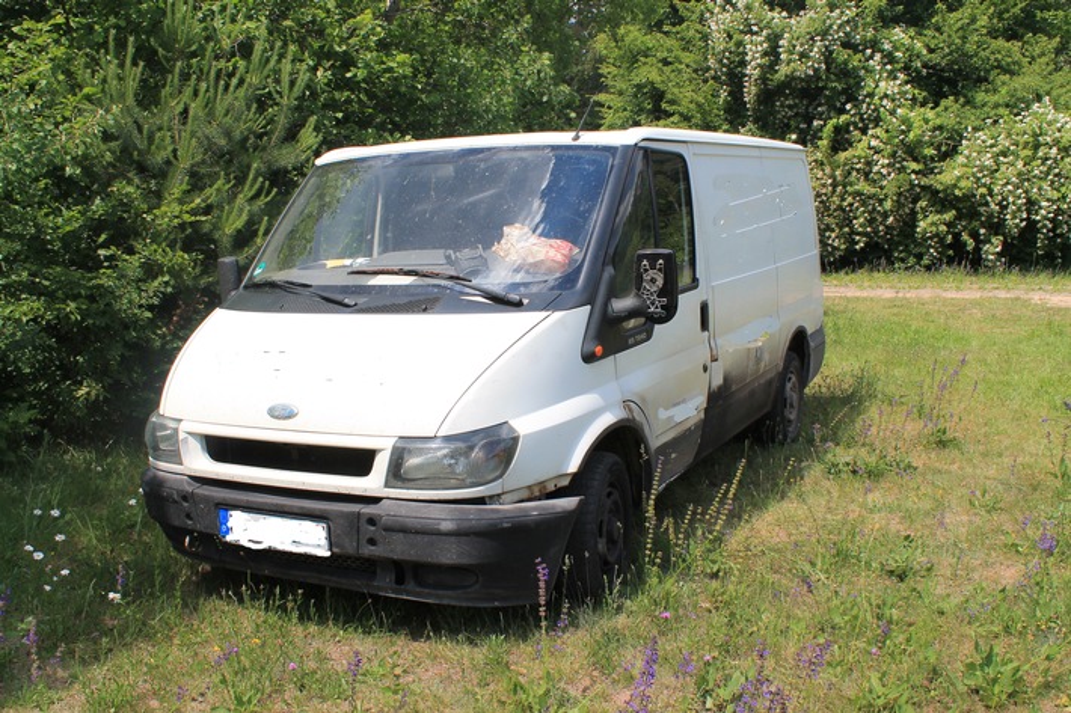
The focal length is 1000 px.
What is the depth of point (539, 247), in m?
4.273
